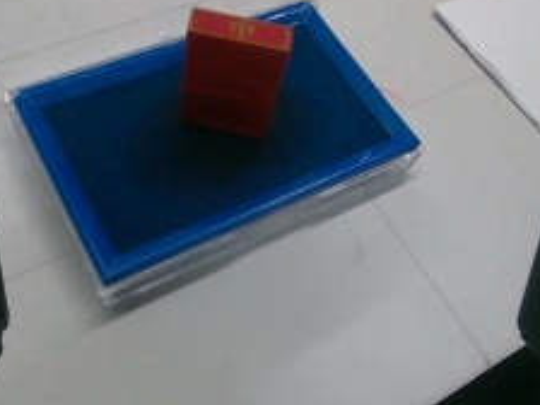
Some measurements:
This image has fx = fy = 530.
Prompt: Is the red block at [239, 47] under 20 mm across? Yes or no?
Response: No.

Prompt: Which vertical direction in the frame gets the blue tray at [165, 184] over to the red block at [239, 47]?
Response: Up.

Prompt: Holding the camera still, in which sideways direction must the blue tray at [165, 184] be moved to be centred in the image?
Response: Right.

